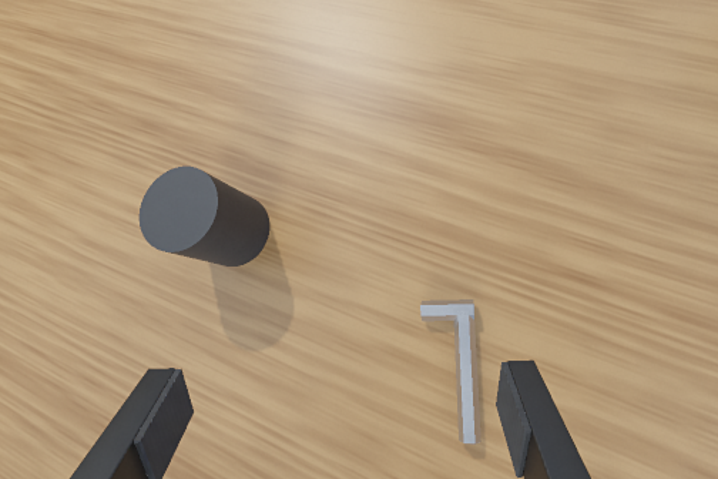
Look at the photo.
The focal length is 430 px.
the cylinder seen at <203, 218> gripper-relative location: Left: 6.1 cm; up: 0.3 cm; forward: 8.2 cm.
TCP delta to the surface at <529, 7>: Right: 7.9 cm; up: 7.7 cm; forward: 15.7 cm.
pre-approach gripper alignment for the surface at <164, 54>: Left: 11.7 cm; up: 5.3 cm.
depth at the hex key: 16.6 cm.
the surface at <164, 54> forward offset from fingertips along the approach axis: 19.6 cm.
